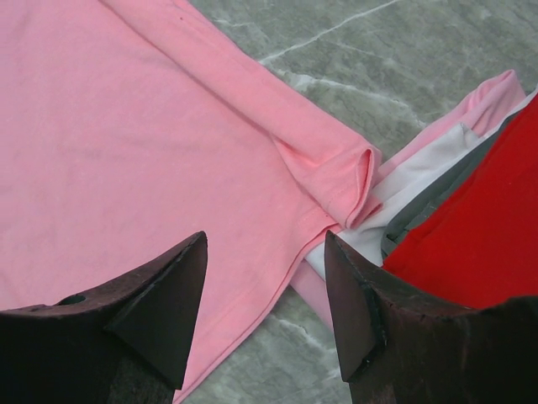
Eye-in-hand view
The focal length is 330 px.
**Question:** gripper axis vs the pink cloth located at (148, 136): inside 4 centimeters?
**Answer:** Nope

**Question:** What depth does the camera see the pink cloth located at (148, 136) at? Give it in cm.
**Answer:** 24.9

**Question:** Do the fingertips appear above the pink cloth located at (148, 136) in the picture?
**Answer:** Nope

